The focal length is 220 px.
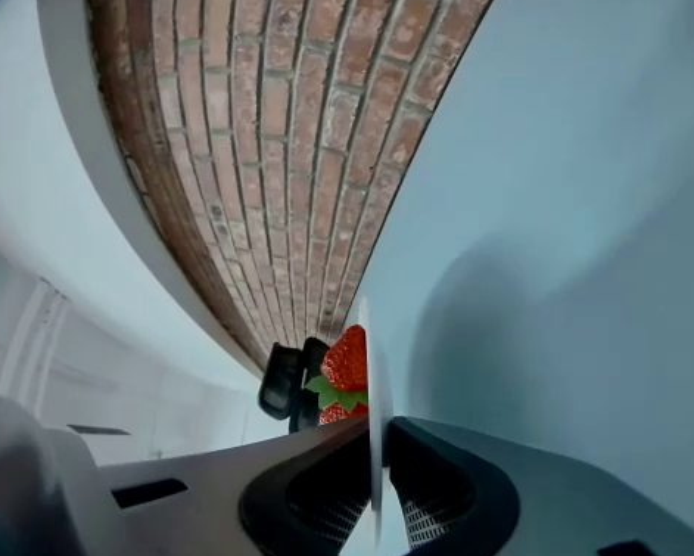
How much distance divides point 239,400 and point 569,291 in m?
4.79

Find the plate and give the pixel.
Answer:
[373, 369]

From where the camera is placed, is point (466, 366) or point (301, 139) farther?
point (301, 139)

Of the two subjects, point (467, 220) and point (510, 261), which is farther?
point (467, 220)

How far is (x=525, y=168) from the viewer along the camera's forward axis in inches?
4.46

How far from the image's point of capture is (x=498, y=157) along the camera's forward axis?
144 millimetres

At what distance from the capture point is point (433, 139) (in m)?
0.30

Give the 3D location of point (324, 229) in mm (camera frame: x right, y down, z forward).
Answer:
(-59, -127, 585)

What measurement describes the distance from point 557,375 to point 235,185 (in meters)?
0.63

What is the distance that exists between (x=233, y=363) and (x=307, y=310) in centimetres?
95.7

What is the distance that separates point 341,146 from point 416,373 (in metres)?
0.41

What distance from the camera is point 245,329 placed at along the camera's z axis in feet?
4.25

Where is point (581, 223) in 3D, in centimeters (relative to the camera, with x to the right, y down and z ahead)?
(10.8, -3.0, 7.0)

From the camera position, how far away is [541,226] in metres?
0.10

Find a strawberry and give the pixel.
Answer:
[345,360]

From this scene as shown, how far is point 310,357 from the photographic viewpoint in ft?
3.30

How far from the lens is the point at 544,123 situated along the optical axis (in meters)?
0.10

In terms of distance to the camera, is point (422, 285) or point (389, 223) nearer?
point (422, 285)

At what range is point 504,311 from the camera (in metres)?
0.11
